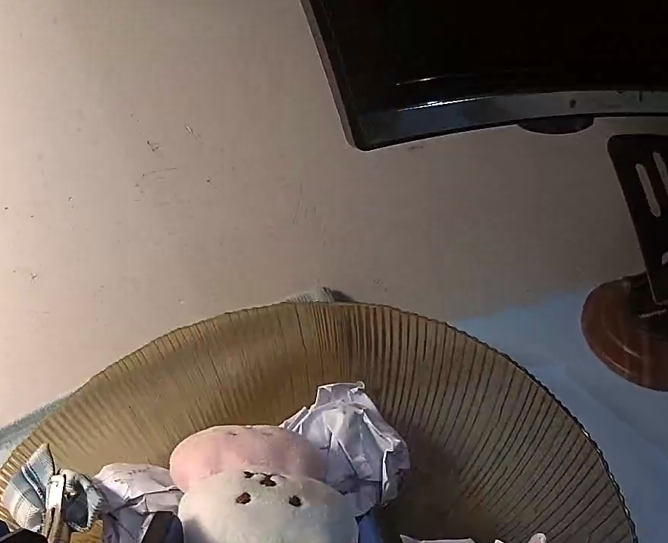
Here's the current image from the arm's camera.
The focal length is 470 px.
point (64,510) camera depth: 15 centimeters
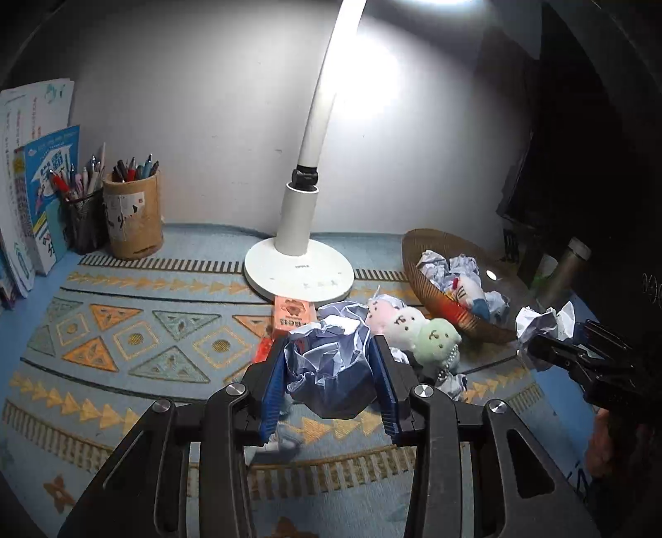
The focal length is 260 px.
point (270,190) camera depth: 39 centimeters
